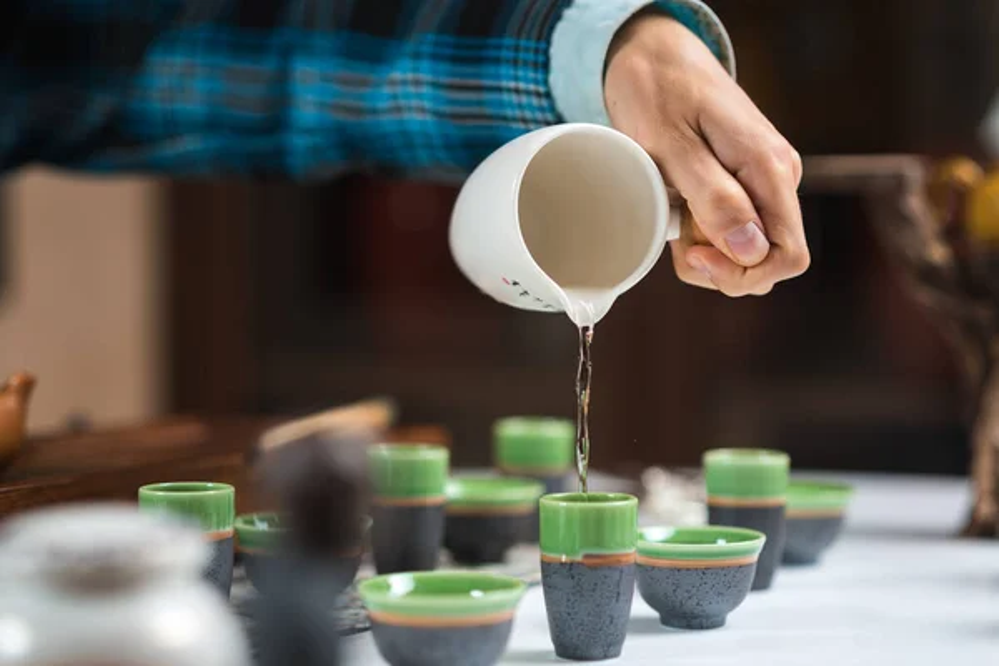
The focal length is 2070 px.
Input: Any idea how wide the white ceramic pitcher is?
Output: 0.08 m
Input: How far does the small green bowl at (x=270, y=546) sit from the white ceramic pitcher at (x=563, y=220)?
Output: 0.21 m
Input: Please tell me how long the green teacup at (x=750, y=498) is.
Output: 0.06 m
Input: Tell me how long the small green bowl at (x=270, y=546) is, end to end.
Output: 0.05 m
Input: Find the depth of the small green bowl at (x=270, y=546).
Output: 0.77 m
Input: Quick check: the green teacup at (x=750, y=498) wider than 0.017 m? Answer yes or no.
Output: yes
